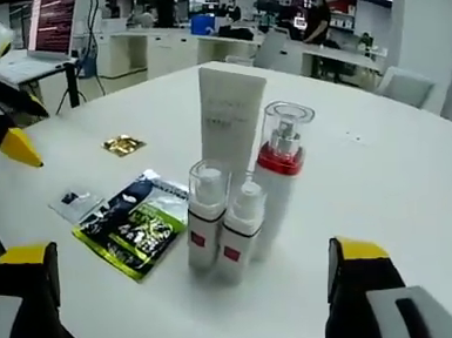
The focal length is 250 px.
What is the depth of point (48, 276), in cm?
7.2
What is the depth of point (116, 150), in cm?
45.5
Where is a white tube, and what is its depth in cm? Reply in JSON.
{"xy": [231, 95], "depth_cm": 20.6}
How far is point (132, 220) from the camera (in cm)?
29.3
